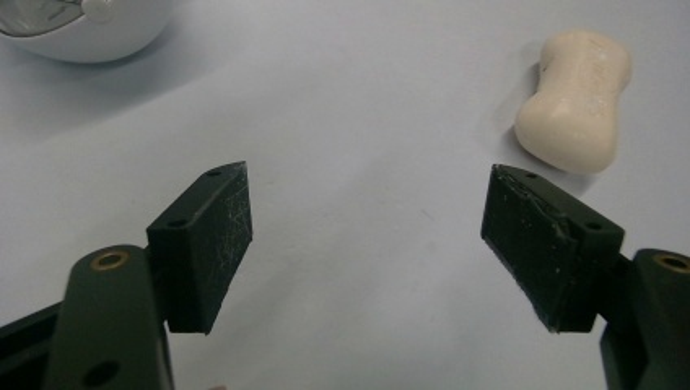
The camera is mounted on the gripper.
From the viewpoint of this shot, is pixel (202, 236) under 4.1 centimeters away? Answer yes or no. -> No
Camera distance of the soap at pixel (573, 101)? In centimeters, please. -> The soap at pixel (573, 101) has a depth from the camera of 17.2 centimeters.
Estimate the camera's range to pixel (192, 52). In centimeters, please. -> Pixel (192, 52) appears at a camera distance of 19.2 centimeters.
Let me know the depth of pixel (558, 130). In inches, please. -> Pixel (558, 130) lies at roughly 6.7 inches from the camera.
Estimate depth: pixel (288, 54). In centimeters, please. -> In this image, the depth of pixel (288, 54) is roughly 20.1 centimeters.
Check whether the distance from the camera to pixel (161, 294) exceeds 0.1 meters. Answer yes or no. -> No
